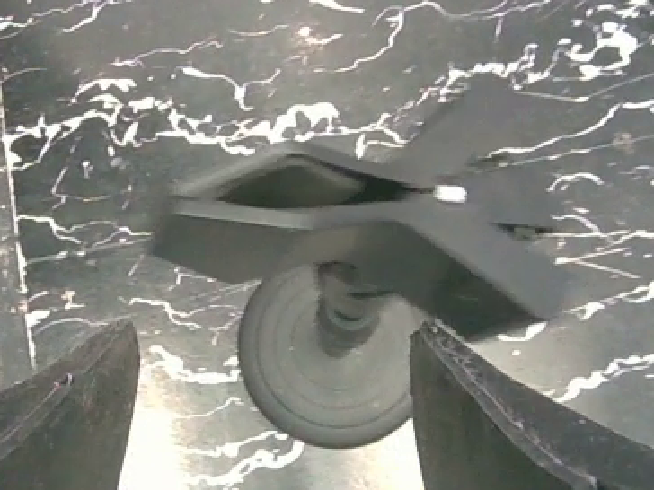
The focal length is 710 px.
Query: distance from camera to the surface at column 356, row 130?
Result: 42.9 centimeters
Query: Please tell me the depth of the surface at column 189, row 413 as seen from the camera.
Result: 38.5 centimeters
Query: Where along the depth axis is the surface at column 284, row 133, counting from the camera?
Result: 42.7 centimeters
Query: Estimate the true distance between the surface at column 117, row 182 and the surface at column 609, row 356.
Result: 30.0 centimeters
Query: If I'm looking through this camera, how far away is the surface at column 117, row 182?
Result: 41.7 centimeters
Query: How far does the surface at column 609, row 356 lie from the point of view of this shot?
Result: 40.0 centimeters
Query: Would you say the surface at column 486, row 392 sits under 4 centimeters away from the camera? Answer yes or no.
Result: no
